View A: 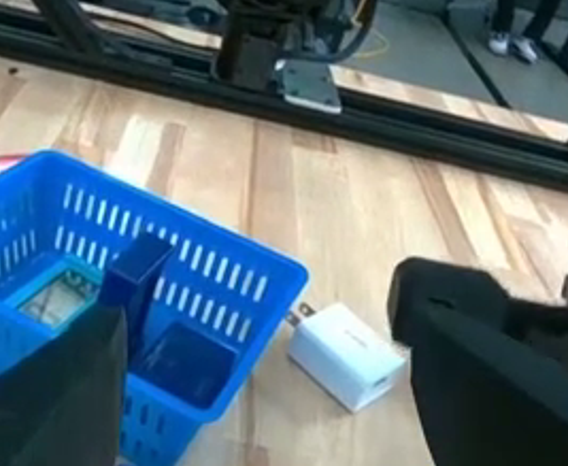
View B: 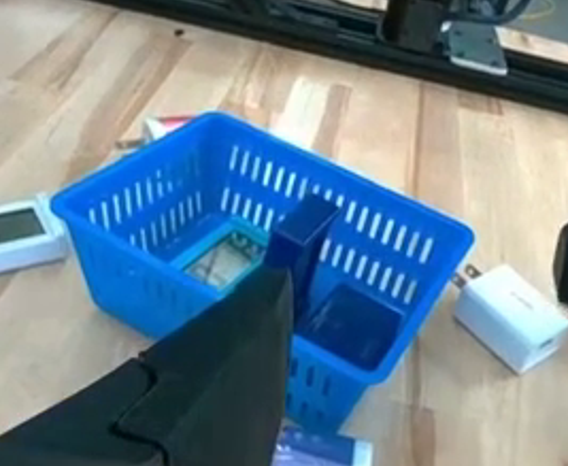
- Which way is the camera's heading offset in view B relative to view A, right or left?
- Left
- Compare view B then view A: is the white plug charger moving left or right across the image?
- Left
